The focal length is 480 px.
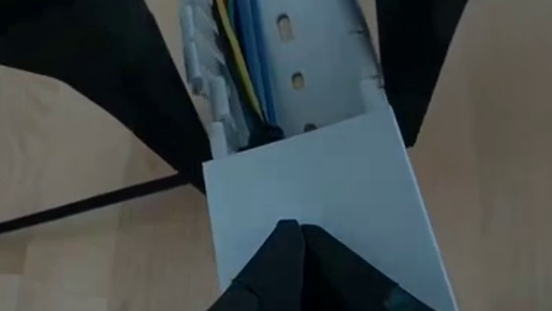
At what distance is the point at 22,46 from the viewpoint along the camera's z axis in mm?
93

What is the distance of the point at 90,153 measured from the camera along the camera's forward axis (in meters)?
0.199

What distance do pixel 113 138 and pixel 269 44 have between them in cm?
10.0

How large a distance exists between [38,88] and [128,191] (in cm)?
7.6

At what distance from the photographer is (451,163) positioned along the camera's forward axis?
0.514 ft

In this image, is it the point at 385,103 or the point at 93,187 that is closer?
the point at 385,103

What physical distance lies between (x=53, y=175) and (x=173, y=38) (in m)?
0.078

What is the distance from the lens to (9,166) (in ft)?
0.689

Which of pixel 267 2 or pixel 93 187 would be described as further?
pixel 93 187

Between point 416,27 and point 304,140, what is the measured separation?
38mm

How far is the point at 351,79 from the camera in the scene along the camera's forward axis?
0.116m

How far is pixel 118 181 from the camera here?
0.624ft

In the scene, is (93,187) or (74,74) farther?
(93,187)

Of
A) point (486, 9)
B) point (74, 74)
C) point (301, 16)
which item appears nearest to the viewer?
point (74, 74)

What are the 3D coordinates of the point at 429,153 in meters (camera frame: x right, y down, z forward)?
(0.051, -0.001, 0.160)

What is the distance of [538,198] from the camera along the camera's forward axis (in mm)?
145

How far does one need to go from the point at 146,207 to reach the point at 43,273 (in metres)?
0.052

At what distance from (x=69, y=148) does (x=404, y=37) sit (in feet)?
0.494

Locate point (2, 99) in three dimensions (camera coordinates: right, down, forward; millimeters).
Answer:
(-132, -27, 224)

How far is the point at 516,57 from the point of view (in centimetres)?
16.0

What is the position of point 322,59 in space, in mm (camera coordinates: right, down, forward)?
(11, -24, 120)

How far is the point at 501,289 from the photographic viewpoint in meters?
0.141

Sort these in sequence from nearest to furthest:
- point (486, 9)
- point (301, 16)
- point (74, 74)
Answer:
point (74, 74) < point (301, 16) < point (486, 9)
